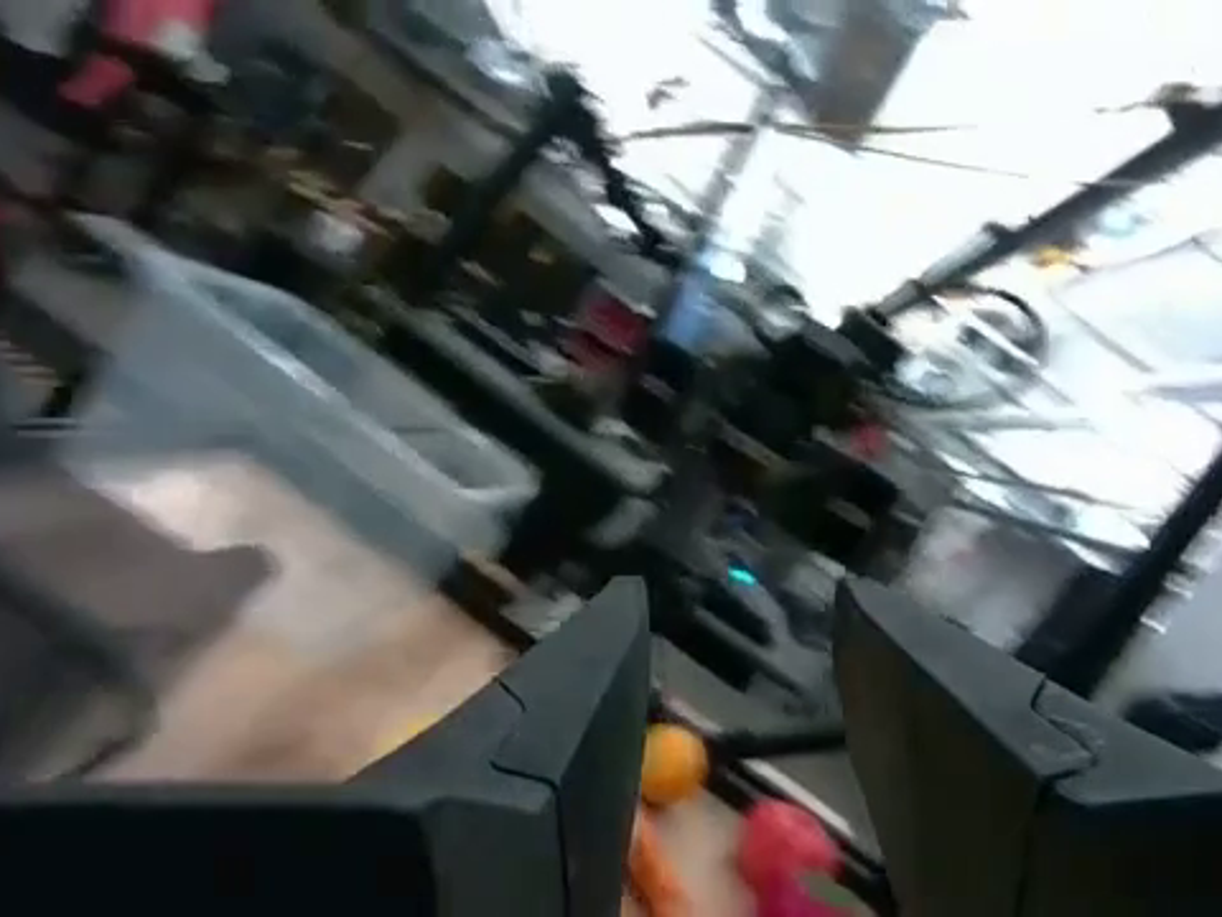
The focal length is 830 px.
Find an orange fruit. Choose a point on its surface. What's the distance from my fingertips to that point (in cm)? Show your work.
Where the fingertips would meet: at (745, 610), depth ≈ 11.0 cm
Orange fruit: at (675, 750), depth ≈ 63.7 cm
Forward = object depth - fingertip depth = 63.7 - 11.0 = 52.7 cm
Right of the fingertips ≈ -0.5 cm
Down from the fingertips ≈ 20.0 cm
Straight-line distance = √(forward² + right² + down²) = √(52.7² + (-0.5)² + 20.0²) = 56.4 cm
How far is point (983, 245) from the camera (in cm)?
422.6
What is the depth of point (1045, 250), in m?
4.133
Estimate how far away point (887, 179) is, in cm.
428.6
